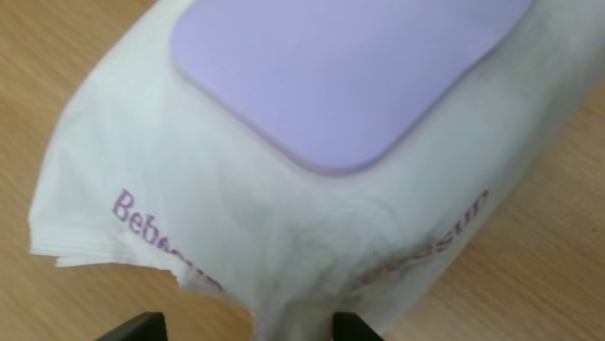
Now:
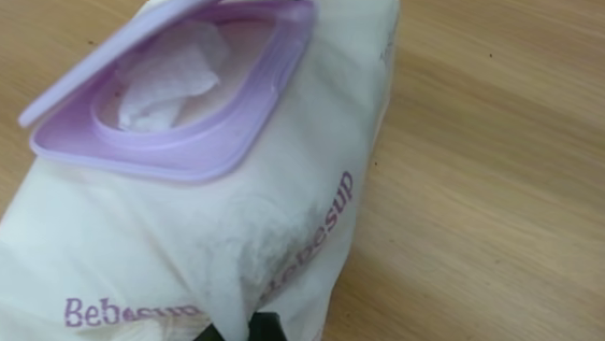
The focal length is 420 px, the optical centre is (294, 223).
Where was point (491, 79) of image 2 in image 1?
out of view
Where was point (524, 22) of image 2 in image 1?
out of view
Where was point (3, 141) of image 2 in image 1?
out of view
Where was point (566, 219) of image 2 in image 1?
out of view
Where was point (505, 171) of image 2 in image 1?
out of view
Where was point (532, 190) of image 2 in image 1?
out of view
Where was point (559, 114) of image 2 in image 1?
out of view
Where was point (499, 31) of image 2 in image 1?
out of view
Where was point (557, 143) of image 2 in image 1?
out of view
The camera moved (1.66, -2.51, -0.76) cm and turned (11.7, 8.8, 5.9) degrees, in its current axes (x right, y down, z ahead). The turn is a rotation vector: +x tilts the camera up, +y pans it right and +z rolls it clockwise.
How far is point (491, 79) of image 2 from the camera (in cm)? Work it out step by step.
Same point in image 1: out of view, so can't triangulate
Depth by eye ≈ 26.5 cm
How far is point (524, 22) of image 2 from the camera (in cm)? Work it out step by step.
Same point in image 1: out of view, so can't triangulate
Depth by eye ≈ 29.2 cm
